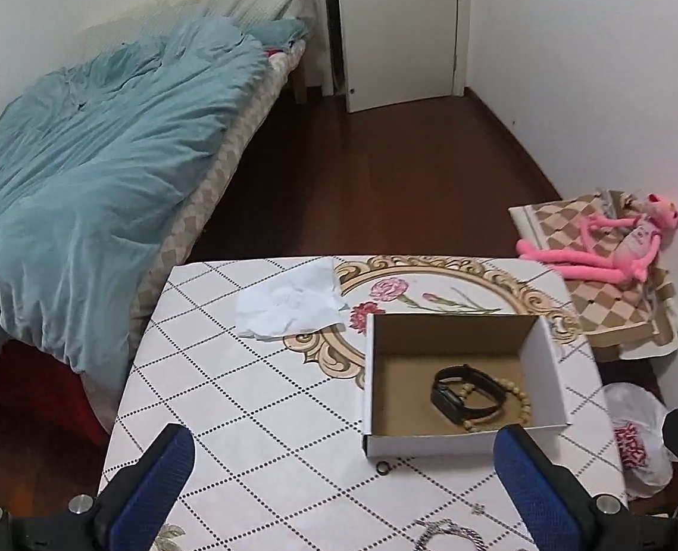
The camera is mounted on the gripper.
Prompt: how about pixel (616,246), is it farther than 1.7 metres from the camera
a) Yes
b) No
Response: b

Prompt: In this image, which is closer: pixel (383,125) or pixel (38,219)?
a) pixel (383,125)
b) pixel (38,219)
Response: b

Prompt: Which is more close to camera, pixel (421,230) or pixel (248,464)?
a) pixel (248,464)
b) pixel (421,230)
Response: a

